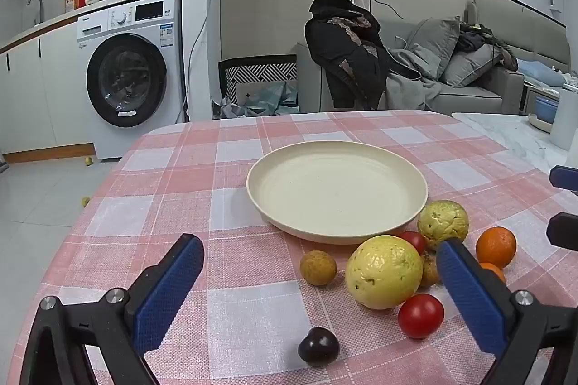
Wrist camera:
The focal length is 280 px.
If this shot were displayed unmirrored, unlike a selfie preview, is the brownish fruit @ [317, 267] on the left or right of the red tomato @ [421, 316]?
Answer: Left
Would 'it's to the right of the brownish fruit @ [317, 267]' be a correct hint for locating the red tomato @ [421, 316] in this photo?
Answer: Yes
